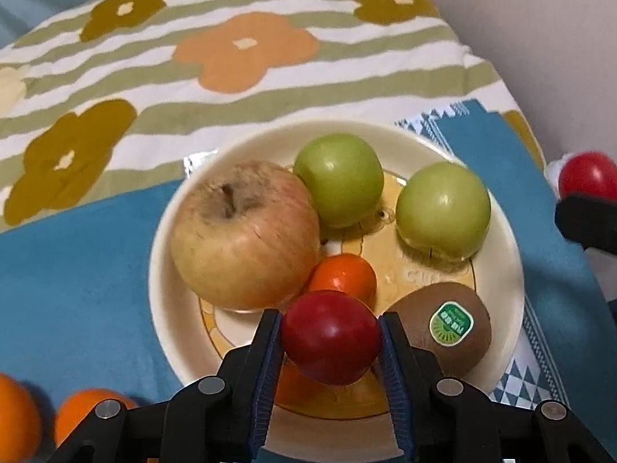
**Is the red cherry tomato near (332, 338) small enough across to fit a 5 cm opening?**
yes

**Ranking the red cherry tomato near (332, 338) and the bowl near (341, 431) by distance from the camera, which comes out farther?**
the bowl

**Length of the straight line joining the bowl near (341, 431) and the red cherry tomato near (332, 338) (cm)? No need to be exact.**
8 cm

